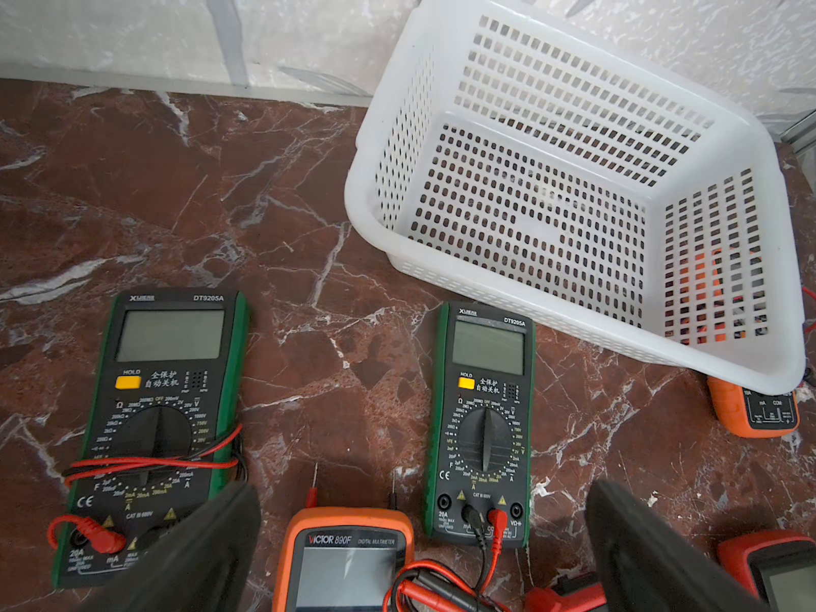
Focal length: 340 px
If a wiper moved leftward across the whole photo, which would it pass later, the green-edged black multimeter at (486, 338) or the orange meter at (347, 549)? The orange meter
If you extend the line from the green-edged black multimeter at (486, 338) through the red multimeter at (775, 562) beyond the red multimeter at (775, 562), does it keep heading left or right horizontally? Right
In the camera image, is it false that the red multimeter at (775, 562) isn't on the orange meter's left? No
